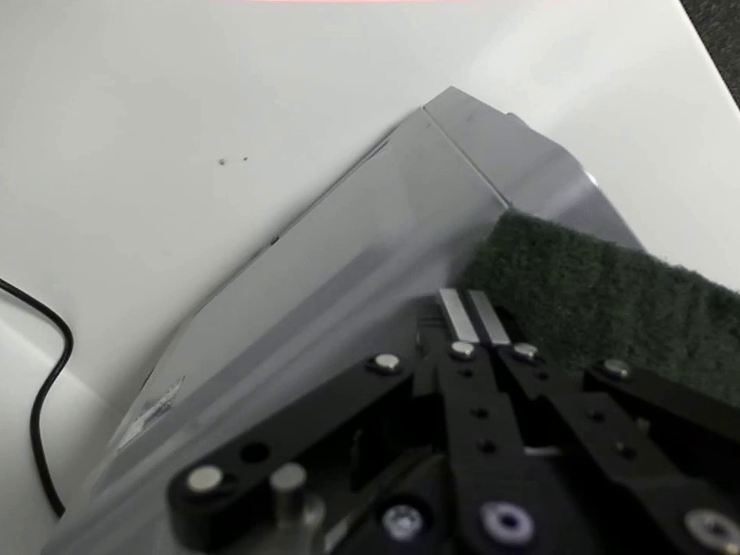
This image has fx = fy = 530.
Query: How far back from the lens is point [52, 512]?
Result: Somewhere near 396 mm.
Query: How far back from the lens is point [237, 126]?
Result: Somewhere near 394 mm.
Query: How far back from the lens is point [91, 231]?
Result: Somewhere near 423 mm.
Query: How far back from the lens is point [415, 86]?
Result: Somewhere near 387 mm.
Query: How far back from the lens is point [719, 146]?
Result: Somewhere near 411 mm.
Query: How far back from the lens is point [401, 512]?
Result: Somewhere near 79 mm.
